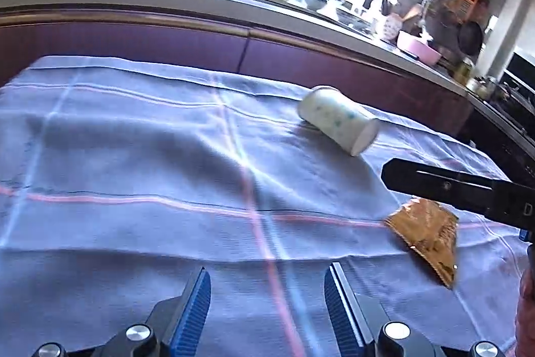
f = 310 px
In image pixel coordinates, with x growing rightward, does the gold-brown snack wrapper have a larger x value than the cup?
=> Yes
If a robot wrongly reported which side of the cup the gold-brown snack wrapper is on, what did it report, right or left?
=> Left
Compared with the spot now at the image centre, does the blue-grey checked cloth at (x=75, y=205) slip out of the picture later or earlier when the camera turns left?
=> Later
